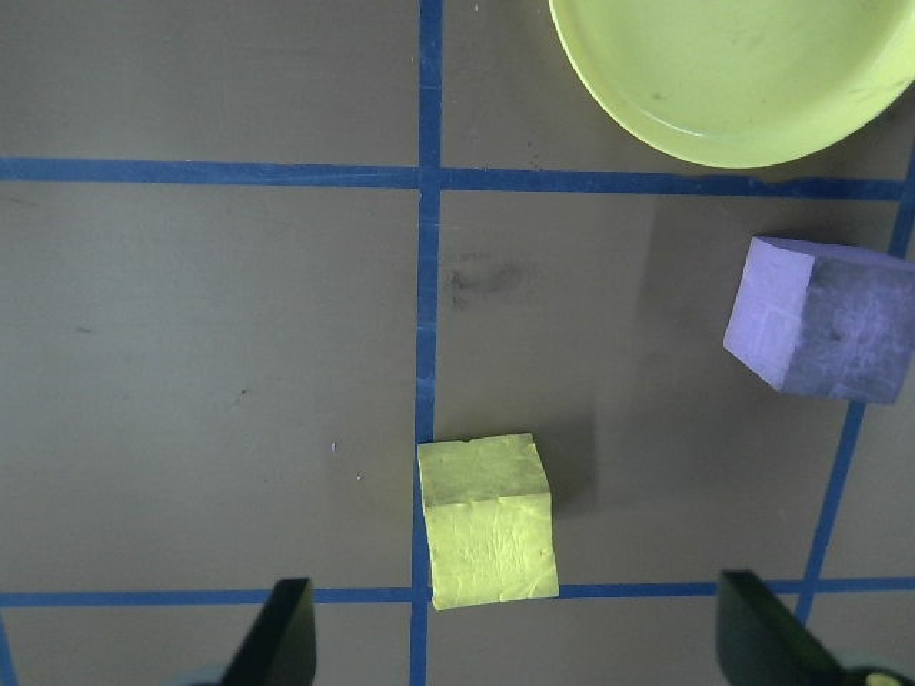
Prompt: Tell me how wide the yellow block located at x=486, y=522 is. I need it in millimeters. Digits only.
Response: 58

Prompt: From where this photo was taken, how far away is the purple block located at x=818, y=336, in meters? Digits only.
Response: 0.281

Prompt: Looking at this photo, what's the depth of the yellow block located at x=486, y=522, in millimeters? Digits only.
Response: 303

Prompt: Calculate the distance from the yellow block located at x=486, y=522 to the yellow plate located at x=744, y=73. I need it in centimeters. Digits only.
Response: 23.4

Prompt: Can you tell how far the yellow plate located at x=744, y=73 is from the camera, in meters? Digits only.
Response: 0.296

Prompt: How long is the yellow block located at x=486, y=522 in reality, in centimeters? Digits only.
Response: 8.2

